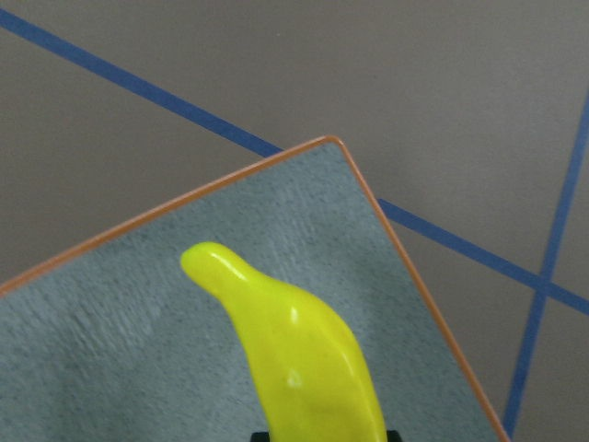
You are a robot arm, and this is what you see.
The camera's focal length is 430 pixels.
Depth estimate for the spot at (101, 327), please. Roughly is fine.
about 8 in
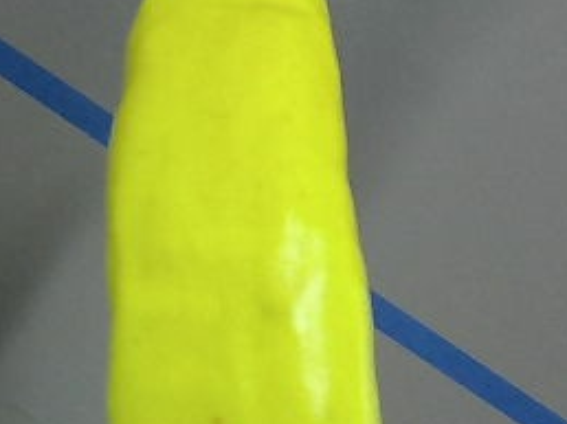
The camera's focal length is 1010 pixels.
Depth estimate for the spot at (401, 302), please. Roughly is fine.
about 13 in
